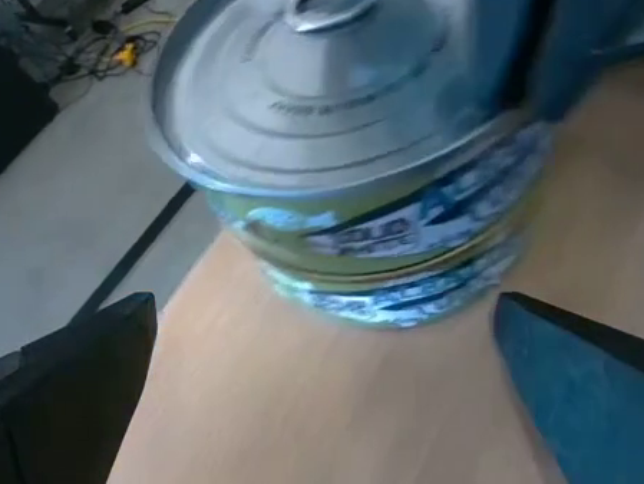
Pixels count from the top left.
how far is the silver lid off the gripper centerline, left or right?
Left 0.005m.
